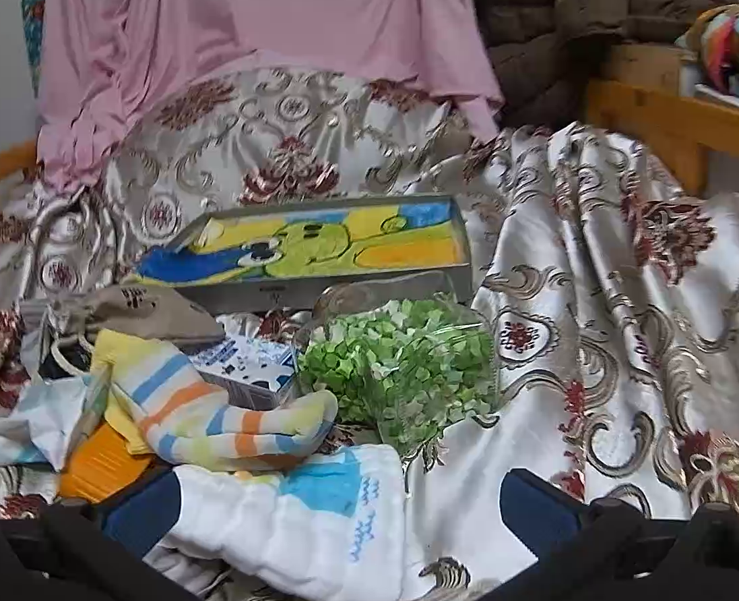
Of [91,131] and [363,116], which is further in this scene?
[91,131]

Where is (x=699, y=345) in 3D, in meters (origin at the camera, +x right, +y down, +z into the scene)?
(0.245, 0.027, 0.311)

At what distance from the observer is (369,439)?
33.5cm

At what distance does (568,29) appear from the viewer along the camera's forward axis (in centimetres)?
68.5

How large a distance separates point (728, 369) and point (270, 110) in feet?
2.51

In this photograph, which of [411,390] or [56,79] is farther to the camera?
[56,79]

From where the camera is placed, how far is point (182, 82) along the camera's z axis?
110.7 cm

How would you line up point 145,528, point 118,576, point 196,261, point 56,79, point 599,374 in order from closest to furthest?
point 118,576, point 145,528, point 599,374, point 196,261, point 56,79

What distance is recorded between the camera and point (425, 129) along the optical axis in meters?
0.80

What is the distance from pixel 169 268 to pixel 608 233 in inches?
19.23

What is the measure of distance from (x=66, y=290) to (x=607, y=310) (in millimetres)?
575

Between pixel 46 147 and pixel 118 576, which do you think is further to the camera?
pixel 46 147

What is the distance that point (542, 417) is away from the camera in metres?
0.30

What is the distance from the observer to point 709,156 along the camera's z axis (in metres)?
0.52

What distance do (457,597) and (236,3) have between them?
1.24 meters

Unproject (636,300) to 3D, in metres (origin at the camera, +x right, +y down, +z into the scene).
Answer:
(0.212, -0.004, 0.358)

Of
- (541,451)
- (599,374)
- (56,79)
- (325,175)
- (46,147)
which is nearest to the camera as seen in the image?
(541,451)

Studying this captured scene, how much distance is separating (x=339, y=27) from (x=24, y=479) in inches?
45.14

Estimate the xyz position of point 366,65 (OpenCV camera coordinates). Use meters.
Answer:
(-0.002, -0.560, 1.100)

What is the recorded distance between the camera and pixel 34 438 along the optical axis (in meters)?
0.23

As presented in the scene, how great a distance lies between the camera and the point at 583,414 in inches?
11.80

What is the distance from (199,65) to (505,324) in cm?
106.1

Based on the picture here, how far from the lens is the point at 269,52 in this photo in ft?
3.04
